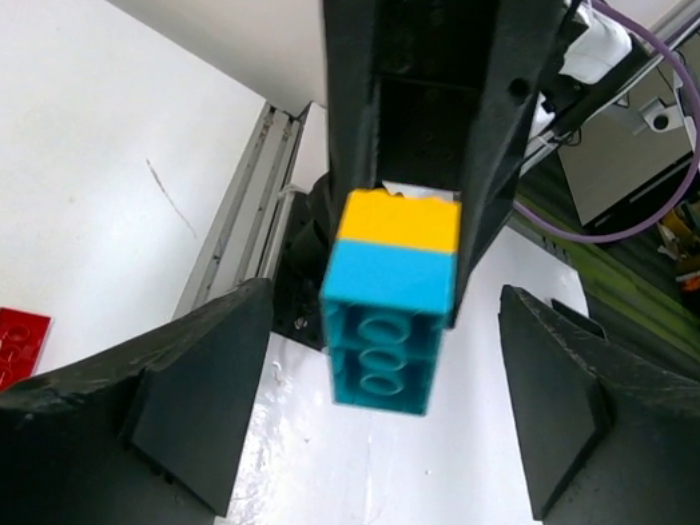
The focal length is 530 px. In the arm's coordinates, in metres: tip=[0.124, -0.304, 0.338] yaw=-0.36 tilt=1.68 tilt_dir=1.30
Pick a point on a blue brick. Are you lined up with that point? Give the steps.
Blue brick: at (386, 295)
Spot straight below the gripper: (382, 295)
Gap right in the picture ≈ -0.006 m
Gap up in the picture ≈ -0.012 m
Picture right, in the arm's axes = (cos(yaw), sin(yaw)) = (cos(-0.36), sin(-0.36)) = (0.936, -0.352)
Picture up, in the arm's axes = (-sin(yaw), cos(yaw)) = (0.352, 0.936)
Move = gap right · picture right + gap up · picture up = -0.006 · (0.936, -0.352) + (-0.012) · (0.352, 0.936) = (-0.010, -0.009) m
Goal = tip + move = (0.124, -0.304) + (-0.010, -0.009) = (0.114, -0.313) m
Distance to move = √((-0.010)² + (-0.009)²) = 0.013 m
Lined up (within 0.02 m)? 0.013 < 0.02, so yes
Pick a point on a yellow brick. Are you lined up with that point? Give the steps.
Yellow brick: at (381, 218)
Spot straight below the gripper: (382, 295)
Gap right in the picture ≈ -0.009 m
Gap up in the picture ≈ 0.015 m
Picture right, in the arm's axes = (cos(yaw), sin(yaw)) = (cos(-0.36), sin(-0.36)) = (0.936, -0.352)
Picture up, in the arm's axes = (-sin(yaw), cos(yaw)) = (0.352, 0.936)
Move = gap right · picture right + gap up · picture up = -0.009 · (0.936, -0.352) + 0.015 · (0.352, 0.936) = (-0.003, 0.017) m
Goal = tip + move = (0.124, -0.304) + (-0.003, 0.017) = (0.121, -0.287) m
Distance to move = √((-0.003)² + 0.017²) = 0.017 m
Lined up (within 0.02 m)? 0.017 < 0.02, so yes
